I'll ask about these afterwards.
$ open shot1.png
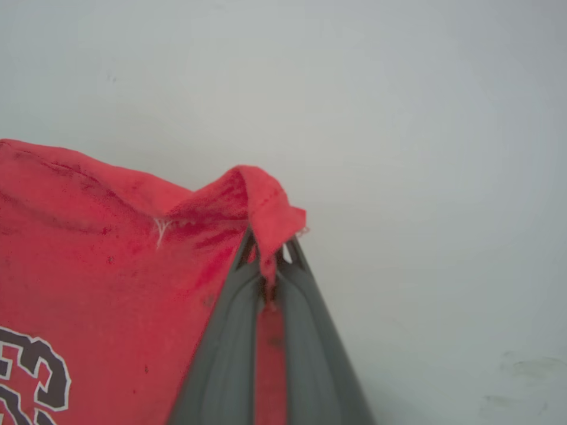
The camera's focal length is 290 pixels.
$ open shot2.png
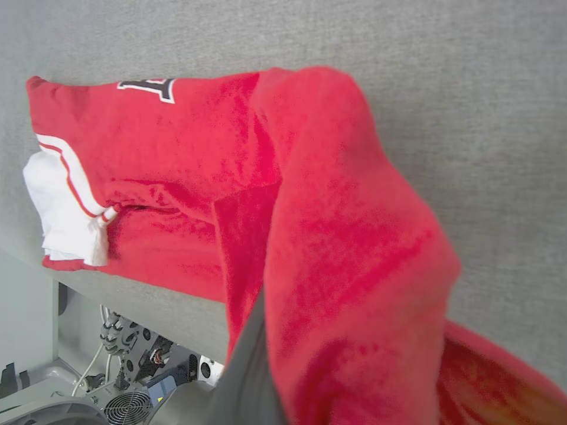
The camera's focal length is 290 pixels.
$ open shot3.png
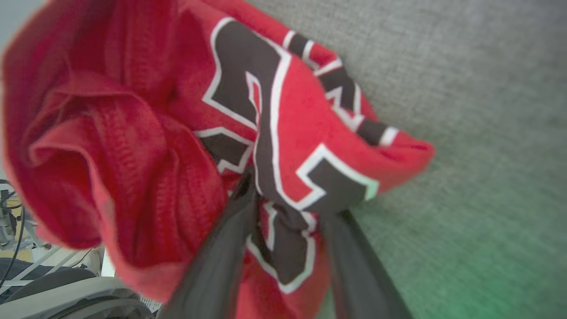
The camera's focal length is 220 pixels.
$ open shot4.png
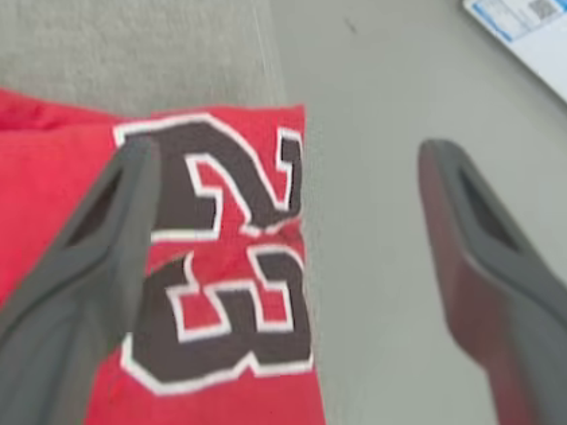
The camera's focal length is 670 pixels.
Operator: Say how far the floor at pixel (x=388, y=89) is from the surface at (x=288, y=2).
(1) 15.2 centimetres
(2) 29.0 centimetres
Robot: (1) 15.2 centimetres
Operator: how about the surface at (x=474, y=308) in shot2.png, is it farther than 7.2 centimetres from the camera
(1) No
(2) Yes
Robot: (2) Yes
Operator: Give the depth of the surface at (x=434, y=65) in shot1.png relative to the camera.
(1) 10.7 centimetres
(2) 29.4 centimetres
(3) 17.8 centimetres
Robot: (2) 29.4 centimetres
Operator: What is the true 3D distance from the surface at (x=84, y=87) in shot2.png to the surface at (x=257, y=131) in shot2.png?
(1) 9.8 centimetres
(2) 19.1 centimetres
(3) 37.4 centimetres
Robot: (2) 19.1 centimetres
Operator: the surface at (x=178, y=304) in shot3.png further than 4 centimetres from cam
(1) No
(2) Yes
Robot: (2) Yes
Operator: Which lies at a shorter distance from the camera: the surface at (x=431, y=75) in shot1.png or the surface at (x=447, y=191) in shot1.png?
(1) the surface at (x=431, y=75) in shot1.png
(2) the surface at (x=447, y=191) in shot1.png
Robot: (1) the surface at (x=431, y=75) in shot1.png
